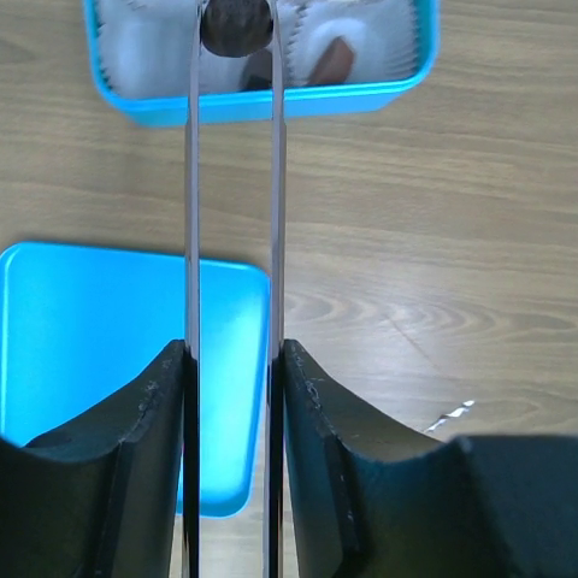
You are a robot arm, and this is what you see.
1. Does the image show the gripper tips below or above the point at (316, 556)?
above
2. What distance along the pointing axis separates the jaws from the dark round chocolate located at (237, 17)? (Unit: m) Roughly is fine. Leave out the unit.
0.09
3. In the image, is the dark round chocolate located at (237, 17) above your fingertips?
yes
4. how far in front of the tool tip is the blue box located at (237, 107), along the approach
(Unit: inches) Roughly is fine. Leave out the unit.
6
